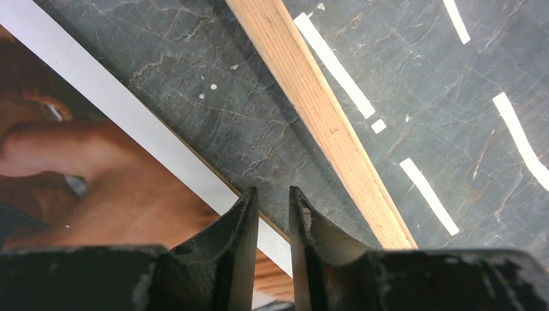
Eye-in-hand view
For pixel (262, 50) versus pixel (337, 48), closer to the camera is pixel (262, 50).
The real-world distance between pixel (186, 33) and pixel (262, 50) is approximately 4 cm.
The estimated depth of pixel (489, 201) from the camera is 19 cm.
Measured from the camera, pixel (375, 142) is 16 cm away.
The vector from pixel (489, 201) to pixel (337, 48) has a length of 15 cm.
